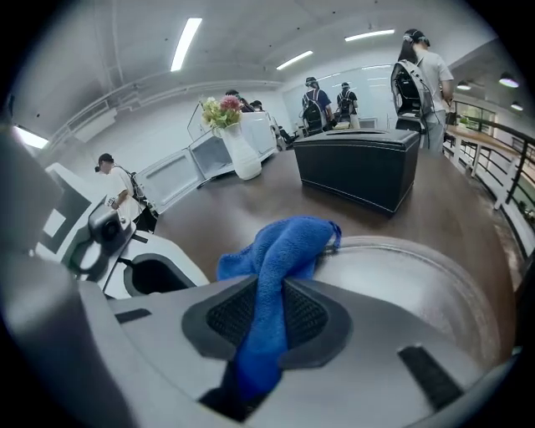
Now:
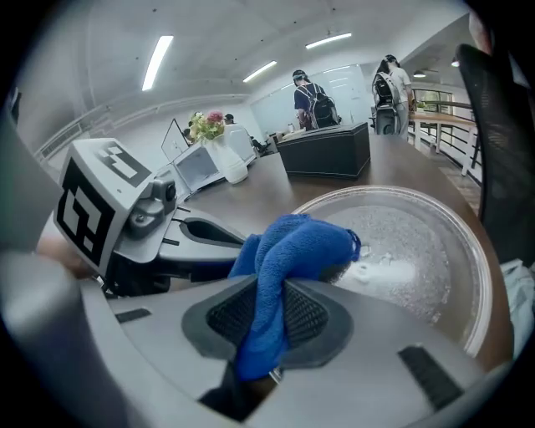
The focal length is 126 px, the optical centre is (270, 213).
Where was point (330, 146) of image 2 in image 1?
[364, 160]
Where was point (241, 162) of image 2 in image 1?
[254, 157]
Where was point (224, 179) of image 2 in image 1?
[235, 173]
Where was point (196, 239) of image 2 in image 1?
[138, 291]
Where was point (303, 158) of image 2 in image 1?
[323, 167]
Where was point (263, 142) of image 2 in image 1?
[292, 133]
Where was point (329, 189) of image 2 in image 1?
[349, 223]
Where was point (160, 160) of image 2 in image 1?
[186, 140]
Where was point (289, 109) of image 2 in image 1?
hidden
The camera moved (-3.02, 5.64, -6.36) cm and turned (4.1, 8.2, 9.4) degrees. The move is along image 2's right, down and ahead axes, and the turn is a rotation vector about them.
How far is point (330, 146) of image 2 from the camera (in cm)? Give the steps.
In image 1: (364, 160)
Lens distortion: too large to triangulate
Estimated depth ≈ 21.7 cm
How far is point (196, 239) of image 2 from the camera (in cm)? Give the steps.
In image 1: (138, 291)
Lens distortion: too large to triangulate
Estimated depth ≈ 10.5 cm
